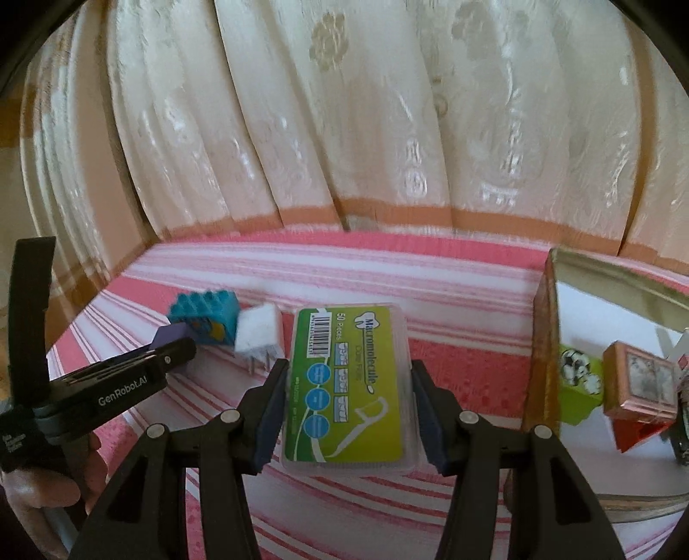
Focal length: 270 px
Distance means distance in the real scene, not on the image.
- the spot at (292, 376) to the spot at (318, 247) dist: 9.8 in
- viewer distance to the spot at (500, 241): 11.3 in
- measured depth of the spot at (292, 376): 4.0 in
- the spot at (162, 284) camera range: 13.3 in
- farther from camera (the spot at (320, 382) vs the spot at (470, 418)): the spot at (320, 382)
